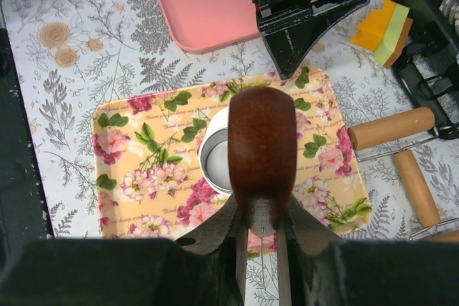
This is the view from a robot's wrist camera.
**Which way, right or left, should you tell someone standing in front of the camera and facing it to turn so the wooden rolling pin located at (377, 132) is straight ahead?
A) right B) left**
B

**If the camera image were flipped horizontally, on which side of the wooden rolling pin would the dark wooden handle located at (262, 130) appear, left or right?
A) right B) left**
A

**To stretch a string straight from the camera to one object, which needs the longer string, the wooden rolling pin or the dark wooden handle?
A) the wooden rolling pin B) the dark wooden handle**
A

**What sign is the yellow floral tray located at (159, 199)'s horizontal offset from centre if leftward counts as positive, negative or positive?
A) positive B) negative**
A

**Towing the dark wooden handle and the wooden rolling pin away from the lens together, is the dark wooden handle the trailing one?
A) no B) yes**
B

